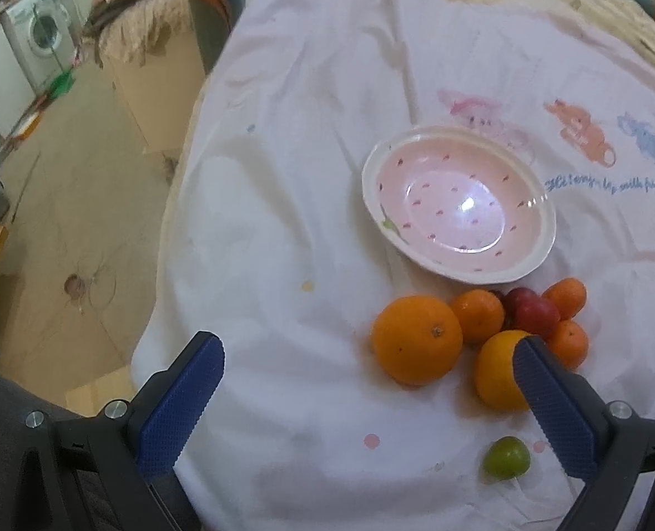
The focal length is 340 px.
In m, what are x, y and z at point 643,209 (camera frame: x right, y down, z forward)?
(0.403, -0.064, 0.296)

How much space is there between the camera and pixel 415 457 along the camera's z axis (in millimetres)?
194

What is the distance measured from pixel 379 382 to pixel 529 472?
0.439 ft

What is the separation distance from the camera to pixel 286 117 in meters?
0.357

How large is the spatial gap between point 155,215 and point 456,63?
0.905 meters

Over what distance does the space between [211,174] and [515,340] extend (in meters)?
0.312

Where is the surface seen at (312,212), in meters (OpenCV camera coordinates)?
(-0.013, -0.046, 0.293)

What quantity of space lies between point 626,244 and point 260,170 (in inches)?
16.09

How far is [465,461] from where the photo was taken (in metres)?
0.190

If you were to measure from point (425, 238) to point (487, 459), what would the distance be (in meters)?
0.197

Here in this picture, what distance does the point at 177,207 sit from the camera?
0.331 meters

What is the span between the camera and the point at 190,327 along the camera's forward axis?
250mm

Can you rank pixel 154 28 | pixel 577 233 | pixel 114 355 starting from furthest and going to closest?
pixel 114 355 → pixel 154 28 → pixel 577 233

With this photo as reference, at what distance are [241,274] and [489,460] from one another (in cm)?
22.7

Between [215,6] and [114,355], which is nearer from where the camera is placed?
[215,6]

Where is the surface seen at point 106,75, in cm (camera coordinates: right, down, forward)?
(-59.2, -46.7, 64.5)

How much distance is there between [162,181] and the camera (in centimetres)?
101.4

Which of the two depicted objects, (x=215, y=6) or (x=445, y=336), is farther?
(x=215, y=6)

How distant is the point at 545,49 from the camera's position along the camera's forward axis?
48.3cm

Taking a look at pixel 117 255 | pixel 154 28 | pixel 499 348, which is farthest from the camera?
pixel 117 255

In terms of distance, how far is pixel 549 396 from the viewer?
0.076 metres

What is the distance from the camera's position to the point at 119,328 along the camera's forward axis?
31.06 inches
